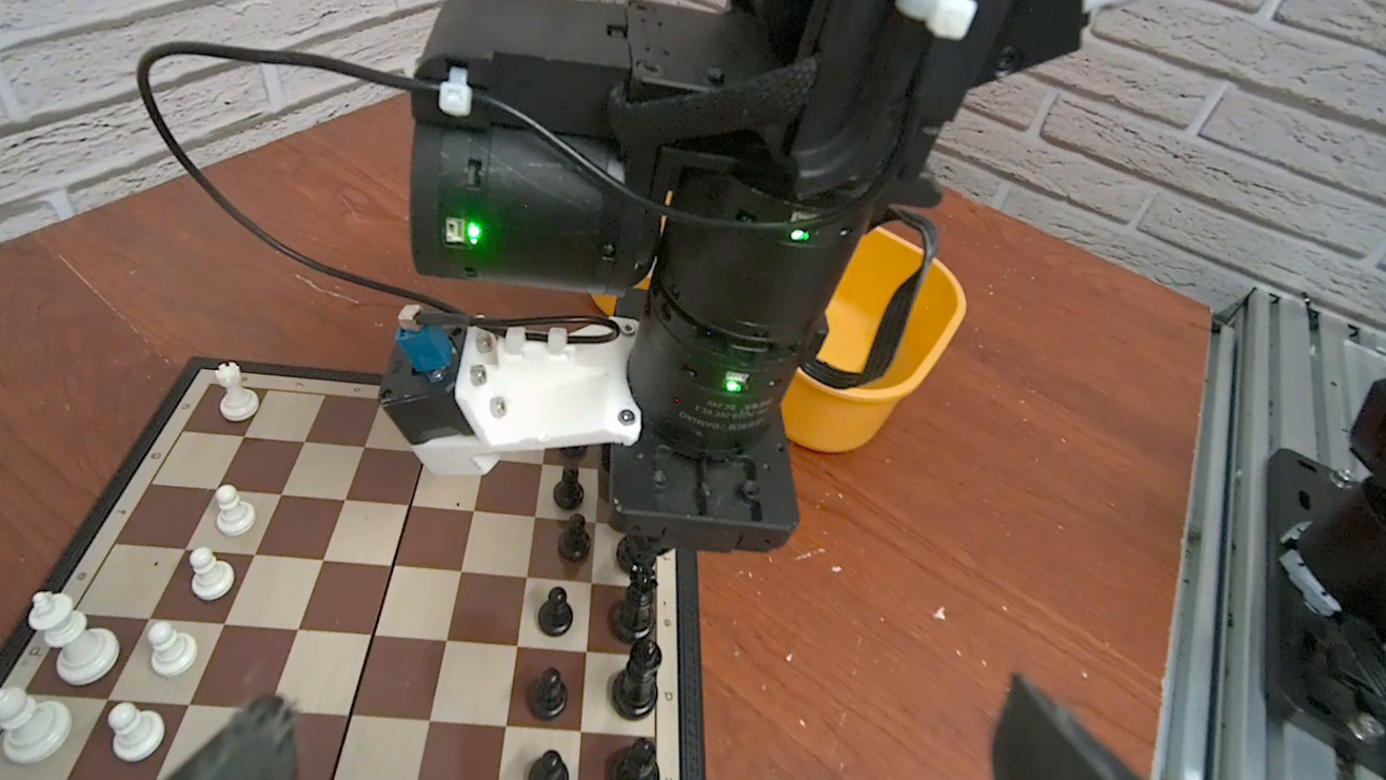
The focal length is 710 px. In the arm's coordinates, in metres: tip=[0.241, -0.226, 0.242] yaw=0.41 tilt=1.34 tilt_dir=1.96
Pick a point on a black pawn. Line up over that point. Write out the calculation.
Black pawn: pixel (551, 773)
Going straight down, the gripper lands: below the picture
Error right in the picture ≈ -0.020 m
Error up in the picture ≈ 0.067 m
Picture right, in the arm's axes = (cos(yaw), sin(yaw)) = (cos(0.41), sin(0.41)) = (0.917, 0.399)
Picture up, in the arm's axes = (-sin(yaw), cos(yaw)) = (-0.399, 0.917)
Move = error right * picture right + error up * picture up = -0.020 * (0.917, 0.399) + 0.067 * (-0.399, 0.917) = (-0.045, 0.053) m
New position = tip + move = (0.241, -0.226) + (-0.045, 0.053) = (0.196, -0.173) m
Length of the move = sqrt((-0.045)^2 + 0.053^2) = 0.070 m
Lined up already (within 0.02 m)? 0.070 >= 0.02, so no
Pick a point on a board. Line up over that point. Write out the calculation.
Board: pixel (396, 570)
Going straight down, the gripper lands: below the picture
Error right in the picture ≈ -0.100 m
Error up in the picture ≈ 0.148 m
Picture right, in the arm's axes = (cos(yaw), sin(yaw)) = (cos(0.41), sin(0.41)) = (0.917, 0.399)
Picture up, in the arm's axes = (-sin(yaw), cos(yaw)) = (-0.399, 0.917)
Move = error right * picture right + error up * picture up = -0.100 * (0.917, 0.399) + 0.148 * (-0.399, 0.917) = (-0.151, 0.096) m
New position = tip + move = (0.241, -0.226) + (-0.151, 0.096) = (0.090, -0.130) m
Length of the move = sqrt((-0.151)^2 + 0.096^2) = 0.179 m
Lined up already (within 0.02 m)? 0.179 >= 0.02, so no
